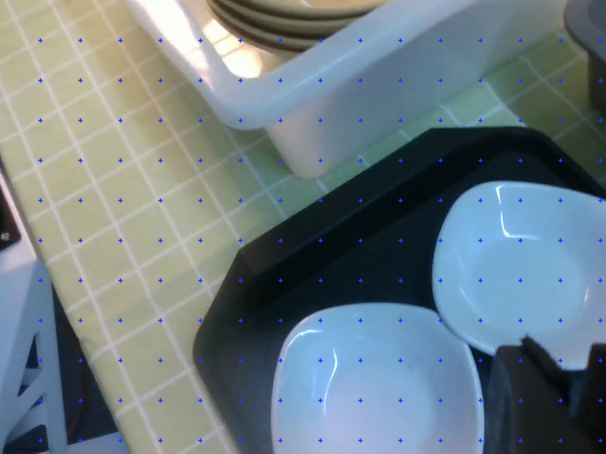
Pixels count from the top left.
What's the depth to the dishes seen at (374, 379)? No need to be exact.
373 mm
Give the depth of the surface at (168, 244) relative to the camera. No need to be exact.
455 mm
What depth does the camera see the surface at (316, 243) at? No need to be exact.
401 mm
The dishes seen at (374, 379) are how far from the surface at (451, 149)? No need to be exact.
170 mm
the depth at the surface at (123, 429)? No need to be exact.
399 mm
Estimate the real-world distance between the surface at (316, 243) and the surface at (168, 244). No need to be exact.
126 mm
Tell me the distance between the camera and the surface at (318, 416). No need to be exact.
367 mm
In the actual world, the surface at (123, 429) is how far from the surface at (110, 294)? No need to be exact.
102 mm
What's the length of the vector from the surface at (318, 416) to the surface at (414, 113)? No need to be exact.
238 mm
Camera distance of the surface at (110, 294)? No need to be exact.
446 mm
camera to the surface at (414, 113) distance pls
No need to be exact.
446 mm
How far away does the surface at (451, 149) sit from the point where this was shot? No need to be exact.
405 mm
